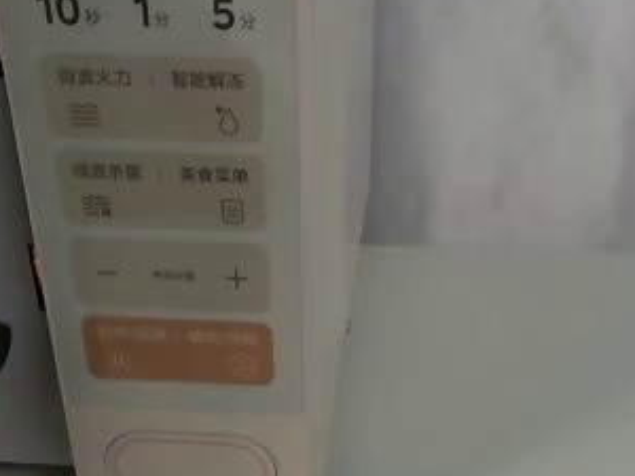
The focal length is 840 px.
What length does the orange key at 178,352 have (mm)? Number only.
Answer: 59
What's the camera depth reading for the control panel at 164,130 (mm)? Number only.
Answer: 226
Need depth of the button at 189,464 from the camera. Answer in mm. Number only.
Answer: 280
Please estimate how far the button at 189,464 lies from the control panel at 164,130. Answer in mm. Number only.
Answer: 116
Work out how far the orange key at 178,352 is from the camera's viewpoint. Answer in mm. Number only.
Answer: 259
